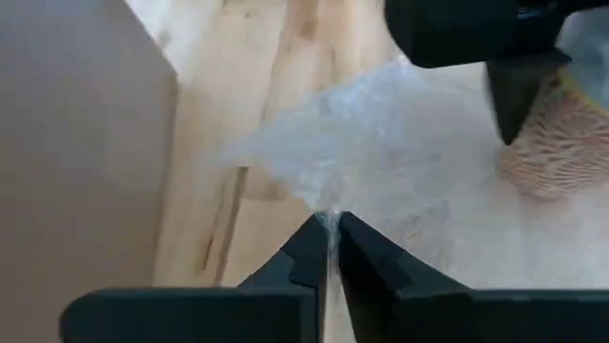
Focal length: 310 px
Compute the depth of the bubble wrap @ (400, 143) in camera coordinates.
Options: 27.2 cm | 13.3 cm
27.2 cm
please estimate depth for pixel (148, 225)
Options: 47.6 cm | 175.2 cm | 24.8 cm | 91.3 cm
24.8 cm
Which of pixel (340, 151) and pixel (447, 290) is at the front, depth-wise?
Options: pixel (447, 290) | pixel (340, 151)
pixel (447, 290)
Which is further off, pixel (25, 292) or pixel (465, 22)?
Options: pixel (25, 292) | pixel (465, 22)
pixel (25, 292)
